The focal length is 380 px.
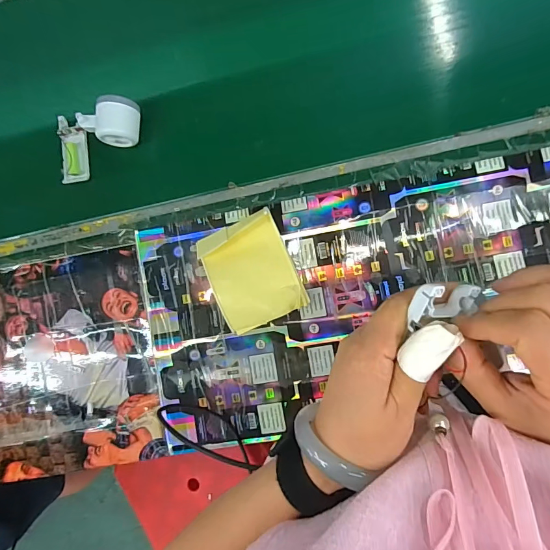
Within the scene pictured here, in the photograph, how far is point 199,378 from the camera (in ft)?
1.732

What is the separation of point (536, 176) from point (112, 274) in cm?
58.5

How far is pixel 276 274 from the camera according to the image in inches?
19.73

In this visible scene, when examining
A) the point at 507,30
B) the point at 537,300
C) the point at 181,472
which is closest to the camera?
the point at 537,300

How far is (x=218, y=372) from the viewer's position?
0.525 meters

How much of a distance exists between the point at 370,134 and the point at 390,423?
2.119 feet

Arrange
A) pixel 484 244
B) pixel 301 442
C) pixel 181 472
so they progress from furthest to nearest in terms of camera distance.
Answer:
pixel 181 472 → pixel 484 244 → pixel 301 442

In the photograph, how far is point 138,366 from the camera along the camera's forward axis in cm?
53.7

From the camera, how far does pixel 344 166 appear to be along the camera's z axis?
1.685 feet

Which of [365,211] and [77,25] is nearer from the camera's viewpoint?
[365,211]

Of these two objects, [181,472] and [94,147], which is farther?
[181,472]

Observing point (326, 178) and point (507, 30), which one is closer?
point (326, 178)

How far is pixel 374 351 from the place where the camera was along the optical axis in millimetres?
218

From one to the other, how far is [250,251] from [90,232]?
25.0 cm

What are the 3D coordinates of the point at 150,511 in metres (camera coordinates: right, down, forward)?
(-0.251, 0.478, 0.756)

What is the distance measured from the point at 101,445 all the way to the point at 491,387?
533 millimetres

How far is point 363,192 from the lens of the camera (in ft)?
1.642

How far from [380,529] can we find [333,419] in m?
0.060

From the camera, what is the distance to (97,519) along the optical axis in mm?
1387

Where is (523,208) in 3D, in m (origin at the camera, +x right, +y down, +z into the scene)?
(0.317, -0.085, 0.478)

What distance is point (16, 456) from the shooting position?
1.865 feet

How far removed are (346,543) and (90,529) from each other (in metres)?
1.615

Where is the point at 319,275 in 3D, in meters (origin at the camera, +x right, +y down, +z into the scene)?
(0.061, 0.001, 0.510)
